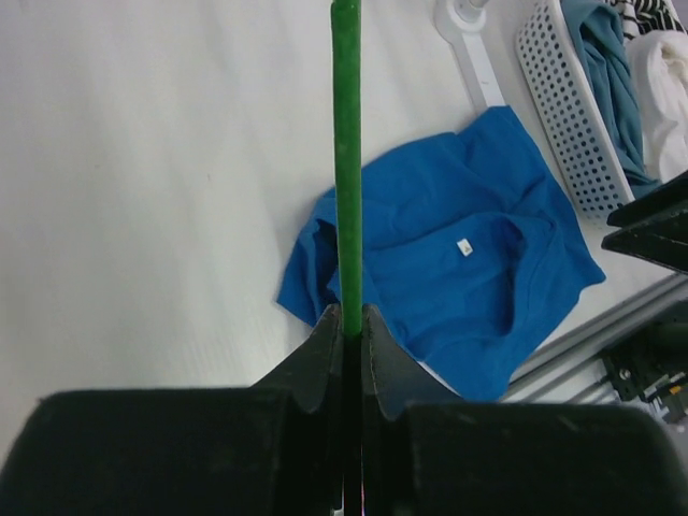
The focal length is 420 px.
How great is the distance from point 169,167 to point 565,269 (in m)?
0.46

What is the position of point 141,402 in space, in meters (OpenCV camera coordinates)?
(-0.017, 0.012, 0.034)

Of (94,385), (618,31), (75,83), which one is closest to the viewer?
(94,385)

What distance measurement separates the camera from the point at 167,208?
13.76 inches

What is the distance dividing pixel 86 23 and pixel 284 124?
0.590 ft

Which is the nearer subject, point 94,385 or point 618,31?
point 94,385

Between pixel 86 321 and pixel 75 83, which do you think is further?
pixel 75 83

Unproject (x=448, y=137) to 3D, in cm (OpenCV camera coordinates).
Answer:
(11.0, -13.4, 46.3)

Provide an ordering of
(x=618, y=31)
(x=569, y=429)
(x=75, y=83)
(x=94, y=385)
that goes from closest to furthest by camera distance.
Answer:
1. (x=569, y=429)
2. (x=94, y=385)
3. (x=75, y=83)
4. (x=618, y=31)

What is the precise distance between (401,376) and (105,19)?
415mm

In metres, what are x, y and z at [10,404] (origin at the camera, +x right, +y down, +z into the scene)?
(-0.236, 0.102, 0.289)

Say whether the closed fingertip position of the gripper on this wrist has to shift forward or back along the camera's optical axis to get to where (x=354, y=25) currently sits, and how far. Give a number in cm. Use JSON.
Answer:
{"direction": "back", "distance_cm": 6.3}

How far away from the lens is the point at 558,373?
0.49 metres

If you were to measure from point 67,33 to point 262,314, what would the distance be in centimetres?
28.1

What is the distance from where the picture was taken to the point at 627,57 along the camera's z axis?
476mm

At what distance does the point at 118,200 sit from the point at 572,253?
0.50 m

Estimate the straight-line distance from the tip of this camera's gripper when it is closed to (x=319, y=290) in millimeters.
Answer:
216

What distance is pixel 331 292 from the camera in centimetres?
36.0

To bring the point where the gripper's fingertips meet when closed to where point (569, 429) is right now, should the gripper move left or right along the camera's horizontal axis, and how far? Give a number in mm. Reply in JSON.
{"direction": "right", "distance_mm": 16}

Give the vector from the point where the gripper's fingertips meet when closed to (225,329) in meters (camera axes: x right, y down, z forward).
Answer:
(-0.106, 0.040, 0.204)

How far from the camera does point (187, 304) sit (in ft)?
1.13

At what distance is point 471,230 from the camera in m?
0.43

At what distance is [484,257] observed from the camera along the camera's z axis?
1.444 ft

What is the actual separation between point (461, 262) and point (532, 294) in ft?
0.30

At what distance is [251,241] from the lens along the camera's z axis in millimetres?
373

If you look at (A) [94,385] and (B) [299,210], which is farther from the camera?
(B) [299,210]

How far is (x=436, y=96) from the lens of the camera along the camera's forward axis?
0.48 m
